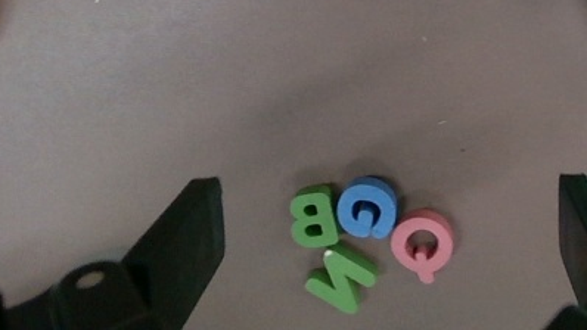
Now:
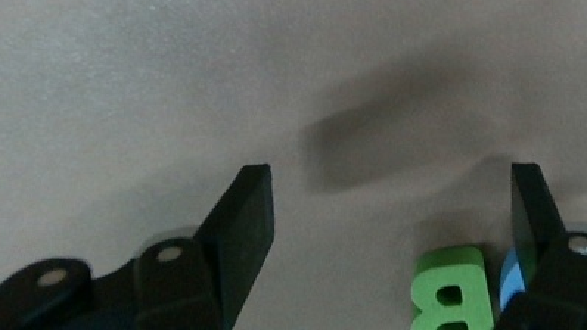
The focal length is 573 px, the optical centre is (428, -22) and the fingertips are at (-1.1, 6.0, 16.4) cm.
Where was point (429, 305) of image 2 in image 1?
[300, 215]
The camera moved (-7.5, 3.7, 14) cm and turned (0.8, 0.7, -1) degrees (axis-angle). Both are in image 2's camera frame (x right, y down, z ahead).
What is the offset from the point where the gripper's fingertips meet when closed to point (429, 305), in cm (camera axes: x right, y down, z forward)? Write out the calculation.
Same point in image 1: (300, 215)
Lens distortion: small
Without the rotation = (300, 215) rotated by (-0.8, -0.7, 1) degrees = (288, 223)
Shift in x = 288 - 429 = -141 px
Pixels from centre = 288 - 428 = -140 px
Depth = (focal length * move right - pixels from centre * move ahead) / shift = (573 * (-7.5) - (-140) * 14) / (-141) = (-4297.5 - (-1960)) / (-141) = -2337.5 / (-141) = 16.6 cm
Right of the camera = (x - centre x) * depth / focal length = (429 - 428) * 16.6 / 573 = 0.0 cm
Down from the camera = (y - centre y) * depth / focal length = (305 - (-22)) * 16.6 / 573 = 9.5 cm
From the fingertips = (right, down, depth) - fingertips = (0.0, 9.5, 16.6) - (-1.1, 6.0, 16.4) = (1.1, 3.5, 0.2) cm
Between the fingers? no
